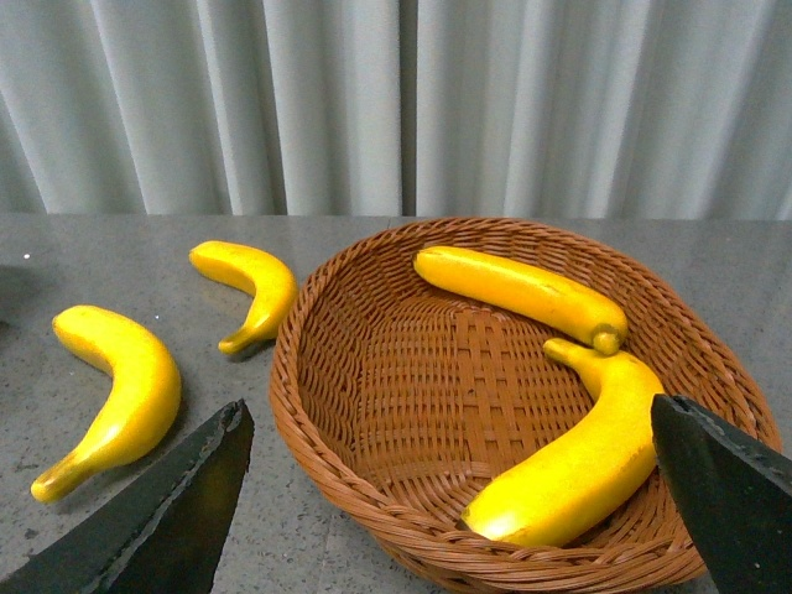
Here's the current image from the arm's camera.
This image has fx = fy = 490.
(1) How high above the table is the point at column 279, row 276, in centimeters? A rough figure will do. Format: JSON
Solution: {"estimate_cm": 4}
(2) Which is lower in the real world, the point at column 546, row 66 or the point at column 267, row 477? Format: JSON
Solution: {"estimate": "point at column 267, row 477"}
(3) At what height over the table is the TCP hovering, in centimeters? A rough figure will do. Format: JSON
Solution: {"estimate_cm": 16}
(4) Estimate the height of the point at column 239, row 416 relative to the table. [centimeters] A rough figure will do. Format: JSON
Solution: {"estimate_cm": 16}
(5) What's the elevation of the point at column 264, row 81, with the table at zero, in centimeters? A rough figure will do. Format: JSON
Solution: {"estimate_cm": 16}
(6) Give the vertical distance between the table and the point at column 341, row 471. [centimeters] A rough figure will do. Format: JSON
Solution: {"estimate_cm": 7}
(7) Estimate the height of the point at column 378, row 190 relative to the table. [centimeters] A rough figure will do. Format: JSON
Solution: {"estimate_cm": 3}
